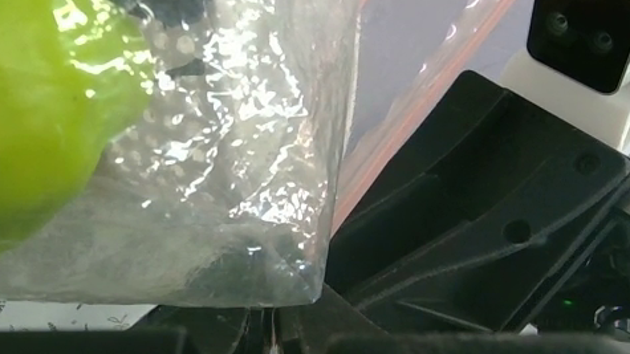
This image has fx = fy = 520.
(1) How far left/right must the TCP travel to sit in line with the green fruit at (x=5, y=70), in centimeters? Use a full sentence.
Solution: The left-right offset of the green fruit at (x=5, y=70) with respect to the end effector is 3.7 centimeters left.
